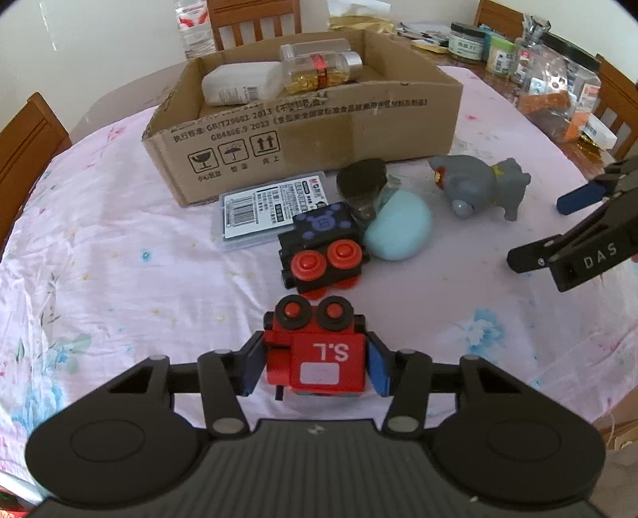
How far into the scene is pixel (321, 248), counting from the camera? Roughly is fine. -> 172 mm.
Please report the distance between the lens and pixel (432, 447). Roughly is fine. -> 51 mm.
Work out how far pixel (256, 77) is from the camera's viewpoint. Roughly is fine. -> 273 mm.
